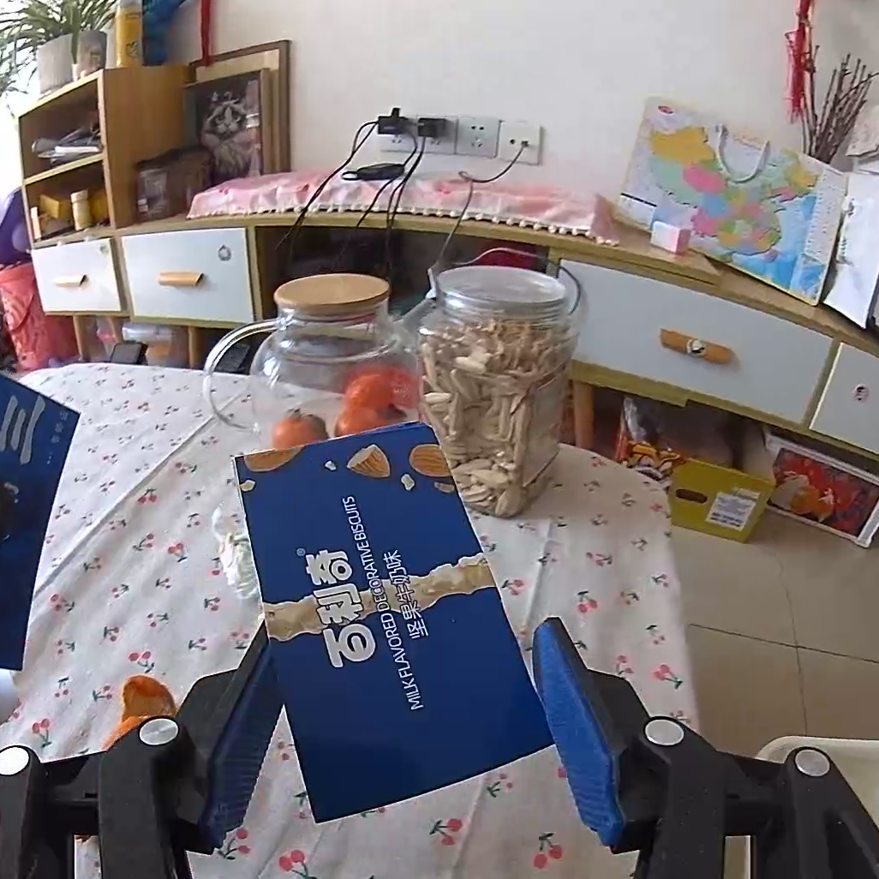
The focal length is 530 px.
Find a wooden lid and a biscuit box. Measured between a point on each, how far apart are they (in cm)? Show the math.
Wooden lid: at (333, 294), depth ≈ 35.4 cm
Biscuit box: at (390, 610), depth ≈ 11.2 cm
Difference across the image ≈ 17.8 cm
Depth difference = 35.4 − 11.2 = 24.2 cm
Total distance = √(difference across the image² + depth difference²) = √(17.8² + 24.2²) = 30.0 cm
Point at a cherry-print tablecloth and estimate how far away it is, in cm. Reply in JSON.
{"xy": [141, 559], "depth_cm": 31.9}
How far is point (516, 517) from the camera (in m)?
0.361
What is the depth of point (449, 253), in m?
0.882
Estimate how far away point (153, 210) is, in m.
0.961
